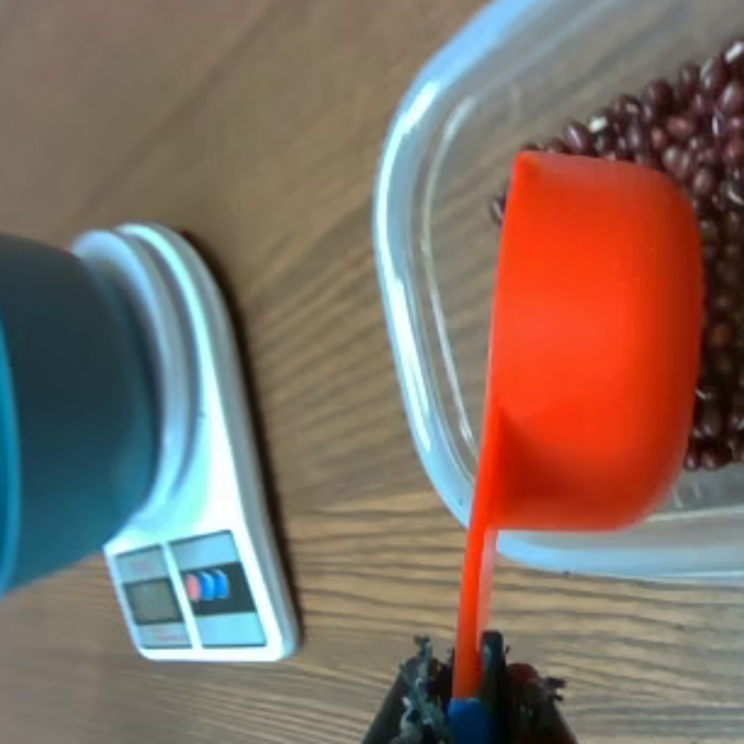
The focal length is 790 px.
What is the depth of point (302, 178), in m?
0.329
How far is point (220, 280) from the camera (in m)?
0.380
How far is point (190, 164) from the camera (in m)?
0.391
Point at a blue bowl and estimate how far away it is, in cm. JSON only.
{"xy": [25, 353], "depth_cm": 29.0}
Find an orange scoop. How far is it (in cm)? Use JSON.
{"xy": [599, 285], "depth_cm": 10.9}
